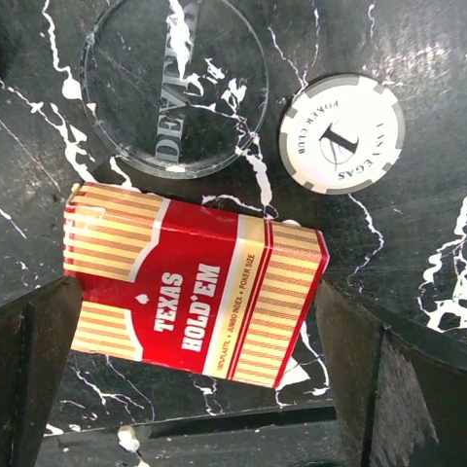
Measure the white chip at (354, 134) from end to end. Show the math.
True size ≈ 3.9 cm
Edges: (280, 134), (404, 134)
Size in pixels = 404 - 280 = 124 px
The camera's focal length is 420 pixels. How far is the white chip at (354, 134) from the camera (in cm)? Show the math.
Depth = focal length * true size / size in pixels = 420 * 3.9 / 124 = 13.2 cm
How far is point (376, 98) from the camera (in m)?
0.128
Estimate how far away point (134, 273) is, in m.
0.151
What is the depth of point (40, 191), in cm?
16.0
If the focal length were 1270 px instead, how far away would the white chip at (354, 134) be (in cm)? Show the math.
Depth = focal length * true size / size in pixels = 1270 * 3.9 / 124 = 39.9 cm
